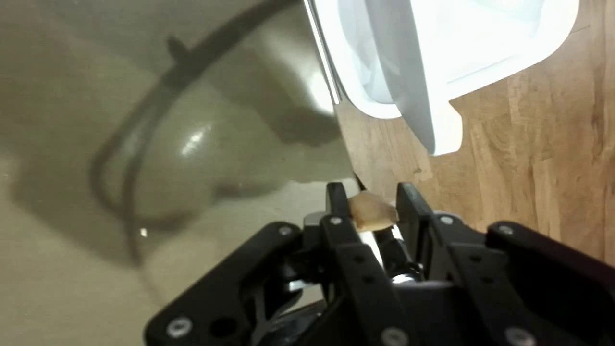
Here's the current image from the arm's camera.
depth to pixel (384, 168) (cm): 123.7
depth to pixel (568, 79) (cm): 121.1
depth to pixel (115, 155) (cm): 19.2
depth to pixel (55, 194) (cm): 19.5
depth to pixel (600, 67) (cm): 121.0
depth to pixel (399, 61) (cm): 36.7
